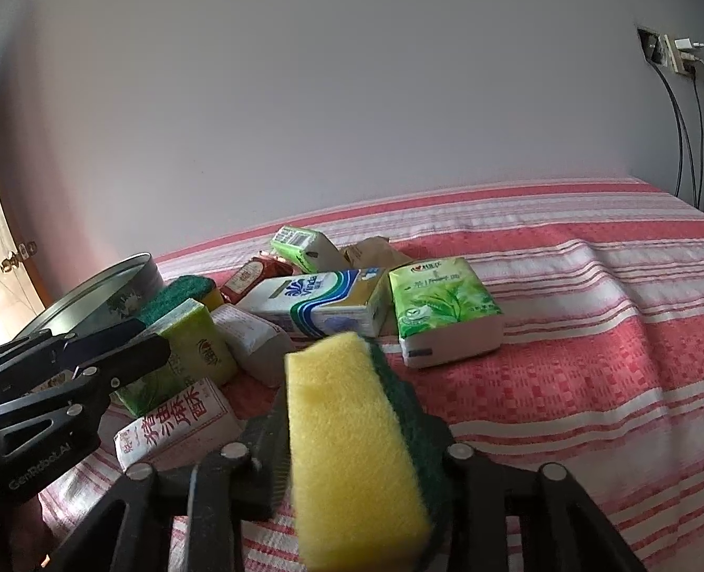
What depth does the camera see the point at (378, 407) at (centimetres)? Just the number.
8
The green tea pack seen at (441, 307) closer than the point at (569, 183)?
Yes
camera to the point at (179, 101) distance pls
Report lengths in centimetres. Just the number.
47
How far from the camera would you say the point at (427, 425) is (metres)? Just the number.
0.09
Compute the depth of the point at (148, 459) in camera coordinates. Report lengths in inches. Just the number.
5
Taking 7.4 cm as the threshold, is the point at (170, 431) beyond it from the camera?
Yes
